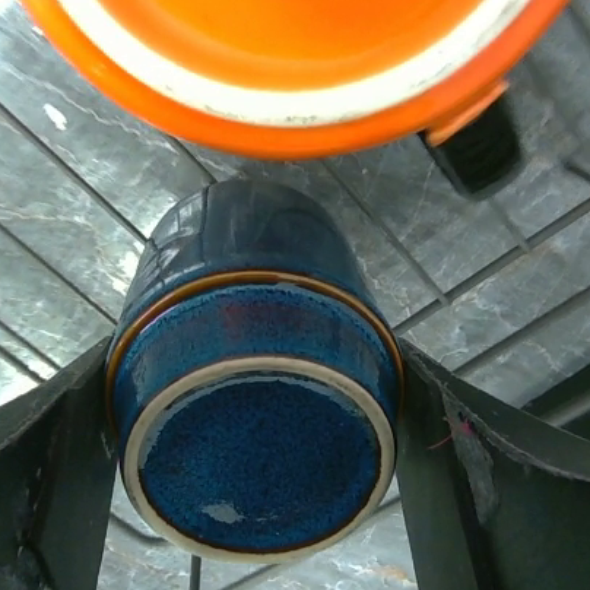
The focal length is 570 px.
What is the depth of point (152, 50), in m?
0.07
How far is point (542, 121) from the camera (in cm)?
18.6
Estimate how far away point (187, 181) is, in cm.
19.7
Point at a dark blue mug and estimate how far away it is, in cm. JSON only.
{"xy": [256, 370], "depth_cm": 10.0}
